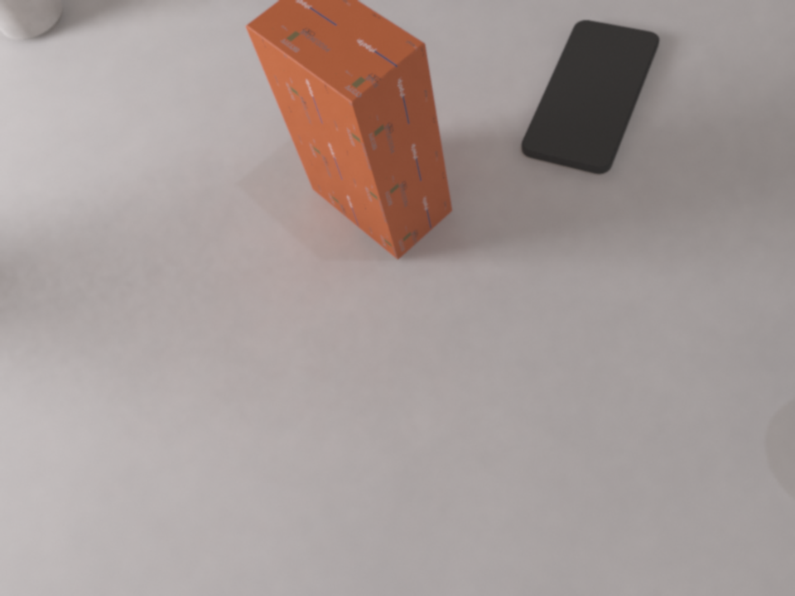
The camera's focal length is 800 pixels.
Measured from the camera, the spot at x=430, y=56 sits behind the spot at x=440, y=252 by 10.2 centimeters.
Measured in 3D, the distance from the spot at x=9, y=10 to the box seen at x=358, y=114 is 50.3 centimeters.
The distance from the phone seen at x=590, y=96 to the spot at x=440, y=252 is 19.0 centimeters.
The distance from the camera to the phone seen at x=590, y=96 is 67.6 centimeters.
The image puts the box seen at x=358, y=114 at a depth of 49.0 centimeters.
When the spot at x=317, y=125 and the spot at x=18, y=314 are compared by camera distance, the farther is the spot at x=18, y=314.
